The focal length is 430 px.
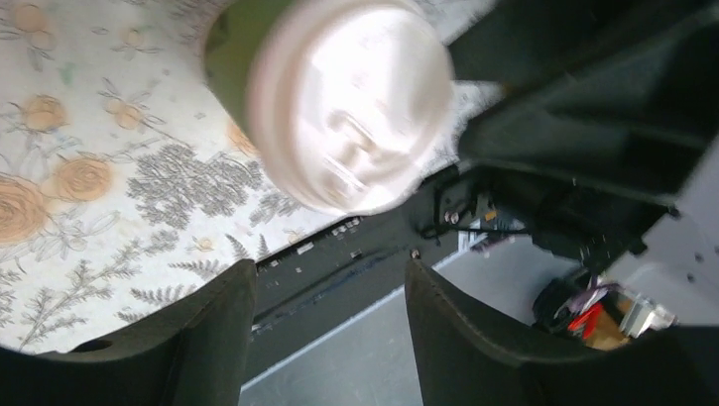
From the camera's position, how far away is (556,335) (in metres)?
0.761

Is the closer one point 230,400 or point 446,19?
point 230,400

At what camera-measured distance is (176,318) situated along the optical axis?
8.8 centimetres

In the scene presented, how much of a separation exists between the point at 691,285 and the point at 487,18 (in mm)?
271

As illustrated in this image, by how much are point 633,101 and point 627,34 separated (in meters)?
0.025

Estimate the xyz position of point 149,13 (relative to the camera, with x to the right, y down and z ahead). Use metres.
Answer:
(-0.106, -0.096, 0.209)

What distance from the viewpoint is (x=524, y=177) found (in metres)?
0.439

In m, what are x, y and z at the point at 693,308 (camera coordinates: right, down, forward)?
(0.252, 0.080, 0.330)

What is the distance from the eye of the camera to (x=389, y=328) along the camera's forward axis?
0.496 meters

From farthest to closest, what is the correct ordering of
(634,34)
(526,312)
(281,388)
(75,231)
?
(526,312) > (281,388) > (75,231) > (634,34)

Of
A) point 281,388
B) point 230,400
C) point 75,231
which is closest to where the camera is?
point 230,400

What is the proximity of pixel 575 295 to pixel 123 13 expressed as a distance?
0.763m

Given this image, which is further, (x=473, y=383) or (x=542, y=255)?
(x=542, y=255)

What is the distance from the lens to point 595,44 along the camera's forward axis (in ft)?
0.477

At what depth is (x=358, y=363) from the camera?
1.624 feet

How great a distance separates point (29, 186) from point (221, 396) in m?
0.187

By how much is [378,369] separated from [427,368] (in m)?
0.451

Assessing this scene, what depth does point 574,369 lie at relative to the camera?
46 millimetres

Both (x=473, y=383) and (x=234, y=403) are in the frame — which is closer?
(x=473, y=383)

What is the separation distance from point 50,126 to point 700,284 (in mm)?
441

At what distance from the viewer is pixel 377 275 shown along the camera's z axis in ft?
1.407

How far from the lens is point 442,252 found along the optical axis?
0.482 meters

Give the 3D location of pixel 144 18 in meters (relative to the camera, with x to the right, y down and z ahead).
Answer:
(-0.109, -0.093, 0.209)
